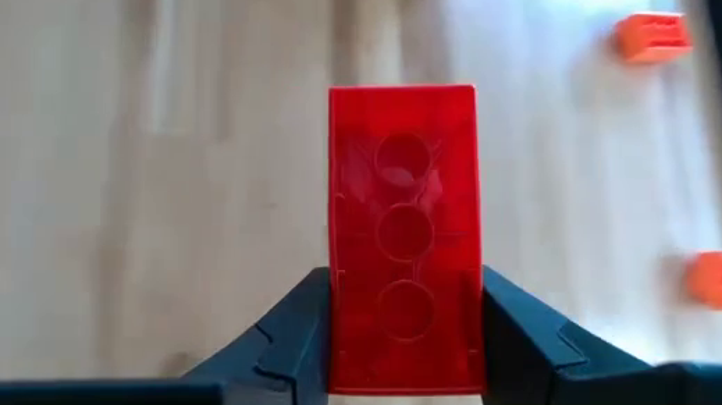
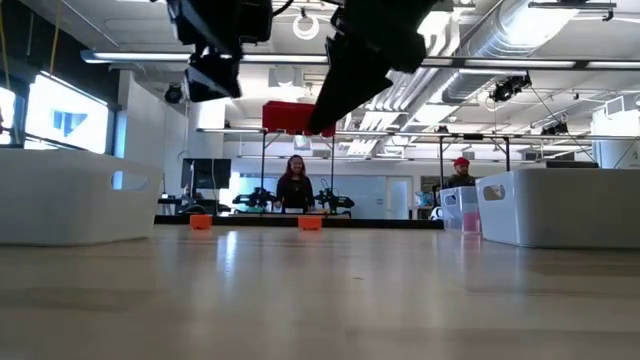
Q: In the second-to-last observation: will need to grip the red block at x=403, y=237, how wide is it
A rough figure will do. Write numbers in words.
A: Three centimetres.
